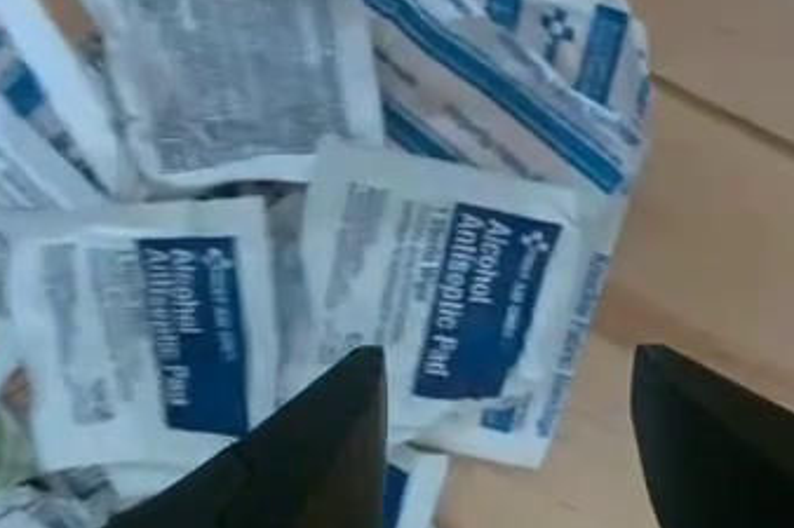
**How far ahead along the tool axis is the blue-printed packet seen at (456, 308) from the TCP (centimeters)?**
Estimated 3.2 cm.

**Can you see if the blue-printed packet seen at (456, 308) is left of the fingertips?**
Yes

